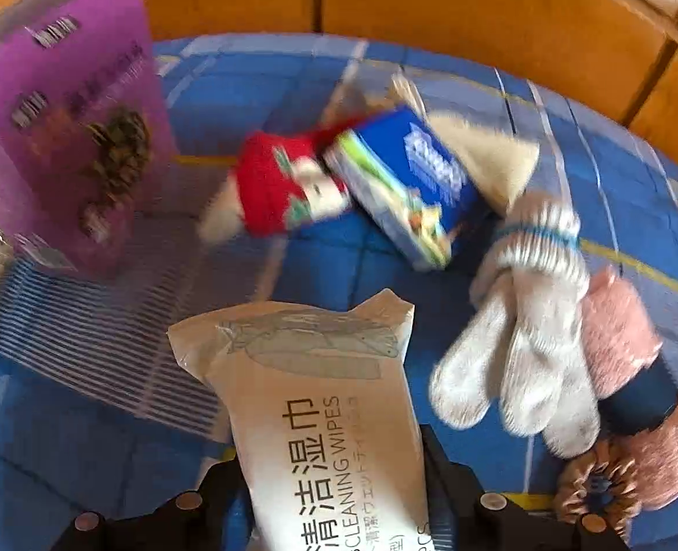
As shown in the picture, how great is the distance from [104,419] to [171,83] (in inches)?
11.52

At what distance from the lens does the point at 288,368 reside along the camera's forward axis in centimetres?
9.2

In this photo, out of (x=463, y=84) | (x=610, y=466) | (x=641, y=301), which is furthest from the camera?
(x=463, y=84)

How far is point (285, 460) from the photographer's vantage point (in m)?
0.079

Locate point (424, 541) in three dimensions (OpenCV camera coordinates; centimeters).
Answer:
(2.4, 7.3, 7.7)

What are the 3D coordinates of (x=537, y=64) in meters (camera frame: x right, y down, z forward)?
(0.222, -0.255, 0.309)

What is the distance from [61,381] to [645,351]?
30.9 centimetres

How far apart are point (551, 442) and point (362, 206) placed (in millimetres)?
162

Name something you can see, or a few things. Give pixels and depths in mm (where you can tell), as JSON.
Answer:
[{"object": "wipes pack", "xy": [325, 414], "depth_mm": 87}, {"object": "white glove", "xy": [522, 339]}]

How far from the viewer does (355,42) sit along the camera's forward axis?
0.312m

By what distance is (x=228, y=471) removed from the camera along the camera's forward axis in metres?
0.080

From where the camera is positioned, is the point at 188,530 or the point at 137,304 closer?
the point at 188,530

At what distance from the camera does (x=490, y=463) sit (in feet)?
0.440

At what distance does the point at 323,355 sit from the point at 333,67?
277 millimetres

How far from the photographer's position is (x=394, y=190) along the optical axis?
7.06 inches

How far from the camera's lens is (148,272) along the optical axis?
177 mm

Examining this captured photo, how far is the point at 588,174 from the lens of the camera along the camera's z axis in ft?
0.758

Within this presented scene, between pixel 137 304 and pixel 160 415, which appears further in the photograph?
pixel 137 304
